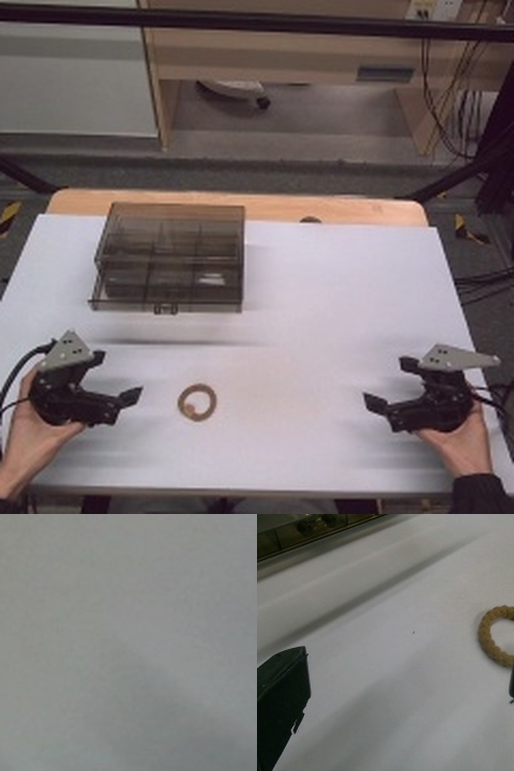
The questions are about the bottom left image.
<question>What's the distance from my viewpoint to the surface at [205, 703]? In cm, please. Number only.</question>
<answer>13.6</answer>
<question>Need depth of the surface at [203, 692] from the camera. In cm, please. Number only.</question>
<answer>13.8</answer>
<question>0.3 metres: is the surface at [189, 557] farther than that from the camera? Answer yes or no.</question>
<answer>No</answer>
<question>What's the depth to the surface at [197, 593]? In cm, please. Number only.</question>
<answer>16.1</answer>
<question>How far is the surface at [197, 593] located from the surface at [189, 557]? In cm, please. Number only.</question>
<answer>1.9</answer>
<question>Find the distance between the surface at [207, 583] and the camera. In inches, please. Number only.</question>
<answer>6.4</answer>
